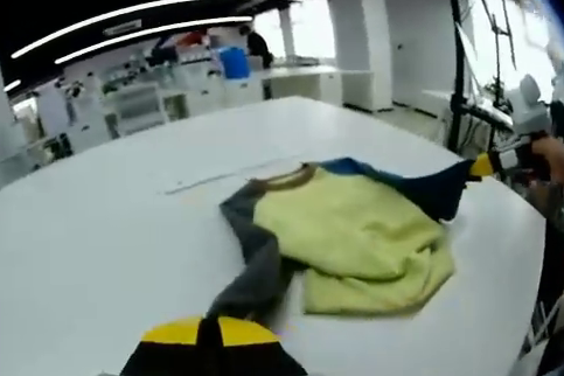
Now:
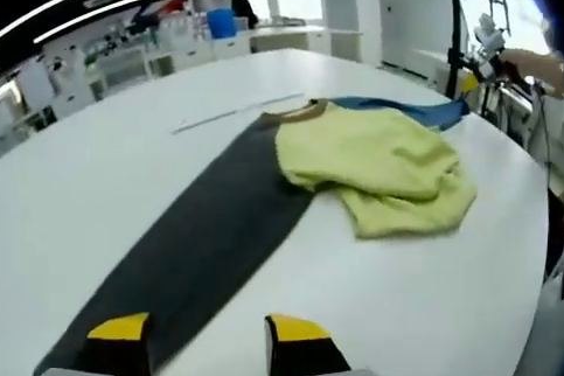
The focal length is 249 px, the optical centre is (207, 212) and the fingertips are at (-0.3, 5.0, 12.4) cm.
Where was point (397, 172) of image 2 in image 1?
[360, 252]
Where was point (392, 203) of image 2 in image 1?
[349, 283]
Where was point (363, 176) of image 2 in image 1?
[325, 257]
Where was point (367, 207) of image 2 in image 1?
[322, 285]
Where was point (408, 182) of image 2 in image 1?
[369, 264]
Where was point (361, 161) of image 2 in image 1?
[329, 238]
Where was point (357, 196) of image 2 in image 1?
[316, 274]
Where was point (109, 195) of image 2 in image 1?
[103, 251]
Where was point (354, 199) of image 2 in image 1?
[312, 275]
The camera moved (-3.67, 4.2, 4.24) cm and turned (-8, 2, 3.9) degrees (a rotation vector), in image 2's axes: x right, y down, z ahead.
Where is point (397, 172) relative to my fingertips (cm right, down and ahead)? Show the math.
In image 1: (360, 252)
Lens distortion: too large to triangulate
Depth by eye ≈ 22.5 cm
Right of the camera ≈ 22.3 cm
Down from the camera ≈ -4.7 cm
From the fingertips = (right, down, depth) - fingertips = (22.3, -4.7, 22.5) - (-0.3, 5.0, 12.4) = (22.6, -9.7, 10.1) cm
Between the fingers? no
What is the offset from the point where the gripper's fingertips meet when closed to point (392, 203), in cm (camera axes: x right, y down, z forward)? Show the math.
In image 1: (349, 283)
Lens distortion: too large to triangulate
Depth by eye ≈ 19.7 cm
Right of the camera ≈ 18.5 cm
Down from the camera ≈ -0.9 cm
From the fingertips = (right, down, depth) - fingertips = (18.5, -0.9, 19.7) - (-0.3, 5.0, 12.4) = (18.8, -5.9, 7.3) cm
Between the fingers? no
